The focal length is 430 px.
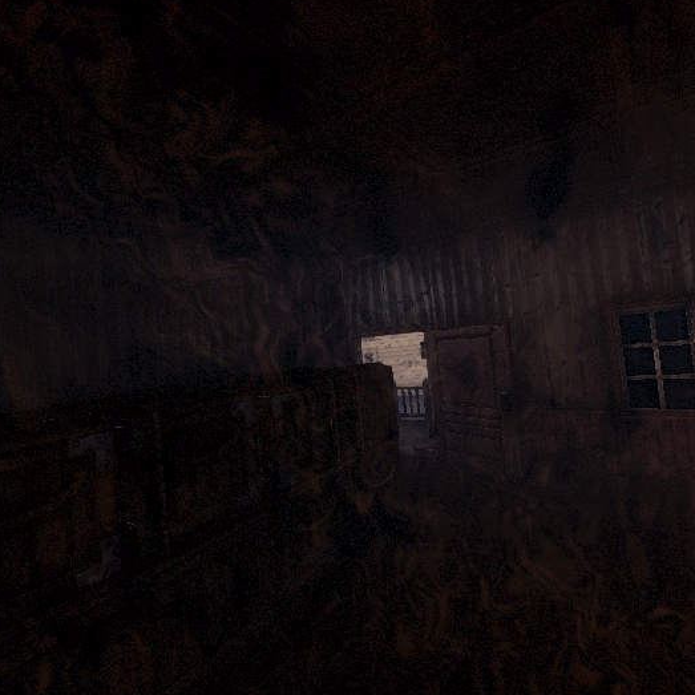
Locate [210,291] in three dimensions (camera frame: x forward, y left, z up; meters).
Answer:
(5.88, 1.88, 0.78)

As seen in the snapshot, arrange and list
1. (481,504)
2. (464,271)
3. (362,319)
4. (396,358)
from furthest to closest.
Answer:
(396,358) > (362,319) > (464,271) > (481,504)

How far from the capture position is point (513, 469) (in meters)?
6.12

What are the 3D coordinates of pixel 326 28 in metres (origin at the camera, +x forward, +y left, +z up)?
(2.38, 0.12, 1.87)

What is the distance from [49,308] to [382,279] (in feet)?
16.9

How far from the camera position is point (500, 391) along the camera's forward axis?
6168 millimetres

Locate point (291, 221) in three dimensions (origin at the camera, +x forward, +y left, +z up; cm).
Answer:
(609, 80, 184)

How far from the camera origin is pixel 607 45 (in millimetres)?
2740

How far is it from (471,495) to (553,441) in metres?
1.67

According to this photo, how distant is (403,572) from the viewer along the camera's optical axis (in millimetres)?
3975

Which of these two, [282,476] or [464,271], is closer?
[282,476]

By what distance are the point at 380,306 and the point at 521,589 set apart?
523 cm

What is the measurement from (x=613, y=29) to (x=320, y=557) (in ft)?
15.2

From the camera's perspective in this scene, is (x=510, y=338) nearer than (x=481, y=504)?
No

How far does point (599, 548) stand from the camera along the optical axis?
13.2ft

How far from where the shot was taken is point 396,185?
5014 millimetres

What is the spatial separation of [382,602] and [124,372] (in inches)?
141

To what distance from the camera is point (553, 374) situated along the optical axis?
6.27 m

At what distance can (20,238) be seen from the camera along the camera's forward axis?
13.6ft

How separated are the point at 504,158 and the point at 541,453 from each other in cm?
429

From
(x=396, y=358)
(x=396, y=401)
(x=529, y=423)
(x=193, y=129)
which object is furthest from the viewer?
(x=396, y=358)

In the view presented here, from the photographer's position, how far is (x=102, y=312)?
4.72 metres
